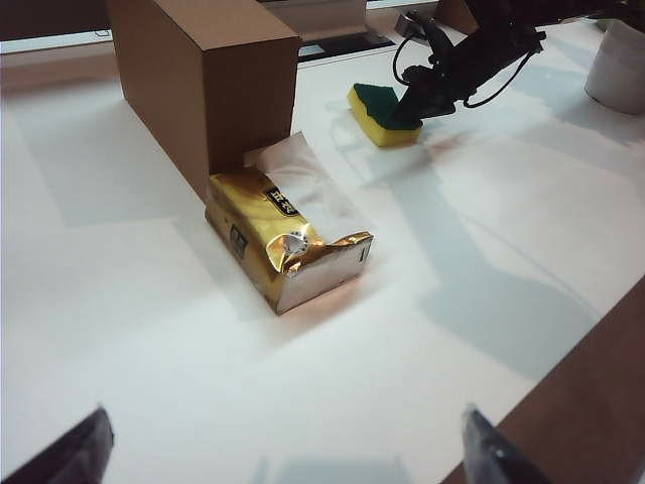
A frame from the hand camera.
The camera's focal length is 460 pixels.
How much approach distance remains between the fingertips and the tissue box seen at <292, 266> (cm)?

Moving straight along its axis, the tool tip reaches the level of the tissue box seen at <292, 266> after 25.0 cm.

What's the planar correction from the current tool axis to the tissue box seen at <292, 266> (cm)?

The in-plane displacement from the gripper axis to the tissue box seen at <292, 266> amounts to 2.4 cm left and 11.7 cm down.

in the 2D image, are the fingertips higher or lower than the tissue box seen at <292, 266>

The fingertips are lower in the 2D image.

